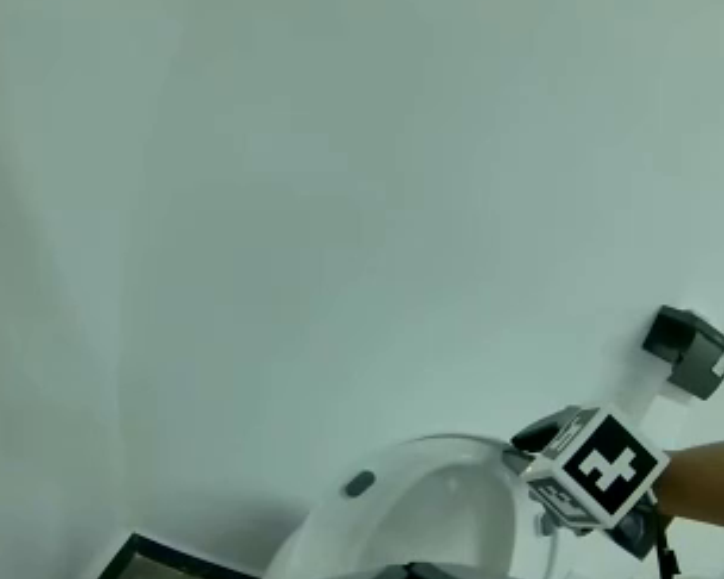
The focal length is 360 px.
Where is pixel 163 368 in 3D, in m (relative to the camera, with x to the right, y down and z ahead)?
(-0.420, 0.146, 0.701)

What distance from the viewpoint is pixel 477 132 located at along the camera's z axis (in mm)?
604

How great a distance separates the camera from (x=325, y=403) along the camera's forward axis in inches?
26.65

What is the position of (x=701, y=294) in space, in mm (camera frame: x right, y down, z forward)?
(697, -38, 584)

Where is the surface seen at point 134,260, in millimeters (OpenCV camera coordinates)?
(-448, -76, 679)

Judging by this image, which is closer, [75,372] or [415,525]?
[415,525]

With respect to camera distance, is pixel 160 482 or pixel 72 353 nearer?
pixel 72 353

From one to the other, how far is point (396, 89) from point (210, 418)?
0.717 meters

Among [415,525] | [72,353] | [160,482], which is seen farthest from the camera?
[160,482]

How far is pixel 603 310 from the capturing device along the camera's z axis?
0.612 m

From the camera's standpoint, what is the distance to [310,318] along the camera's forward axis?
66.5 cm

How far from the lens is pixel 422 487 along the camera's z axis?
1.227 ft

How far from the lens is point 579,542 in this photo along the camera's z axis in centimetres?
66.6

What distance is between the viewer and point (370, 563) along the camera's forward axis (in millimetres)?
361

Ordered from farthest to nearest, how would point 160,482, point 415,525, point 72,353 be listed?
point 160,482
point 72,353
point 415,525

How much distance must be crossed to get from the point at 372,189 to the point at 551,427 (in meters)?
0.471

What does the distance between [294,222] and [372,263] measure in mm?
154

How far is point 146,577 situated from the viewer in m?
0.706

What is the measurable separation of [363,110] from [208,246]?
359 millimetres

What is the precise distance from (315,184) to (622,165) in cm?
54.8

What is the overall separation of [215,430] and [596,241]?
84.8 cm

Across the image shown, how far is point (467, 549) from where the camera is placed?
14.60 inches

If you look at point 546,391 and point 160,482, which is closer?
point 546,391
